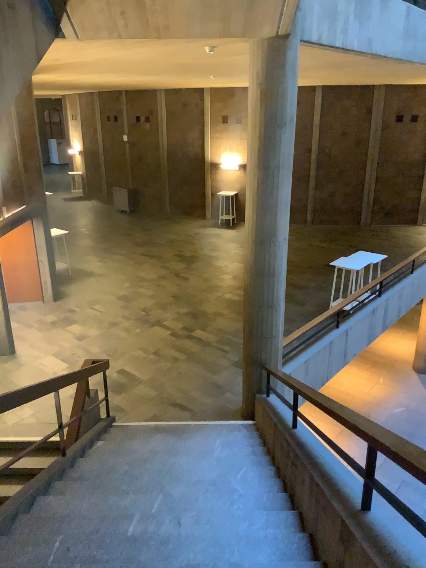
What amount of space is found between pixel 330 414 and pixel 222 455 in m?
2.57

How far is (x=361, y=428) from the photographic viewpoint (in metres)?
2.06

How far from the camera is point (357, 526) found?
203 cm

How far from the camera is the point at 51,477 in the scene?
12.8 feet

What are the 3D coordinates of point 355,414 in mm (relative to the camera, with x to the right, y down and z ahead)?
(677, 650, 2227)

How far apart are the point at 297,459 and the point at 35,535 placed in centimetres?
179

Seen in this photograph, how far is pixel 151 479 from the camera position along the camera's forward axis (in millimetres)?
3959

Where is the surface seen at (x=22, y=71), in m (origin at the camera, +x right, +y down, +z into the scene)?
(-1.57, -1.71, 3.89)

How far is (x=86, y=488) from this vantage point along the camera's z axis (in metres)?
3.76

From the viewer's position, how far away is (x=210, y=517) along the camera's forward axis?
10.2ft

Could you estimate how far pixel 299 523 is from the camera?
3.03 meters

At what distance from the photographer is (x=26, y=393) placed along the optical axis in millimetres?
3488

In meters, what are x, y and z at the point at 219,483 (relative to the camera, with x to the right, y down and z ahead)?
(0.06, 1.68, 3.83)

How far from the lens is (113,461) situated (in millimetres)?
4488
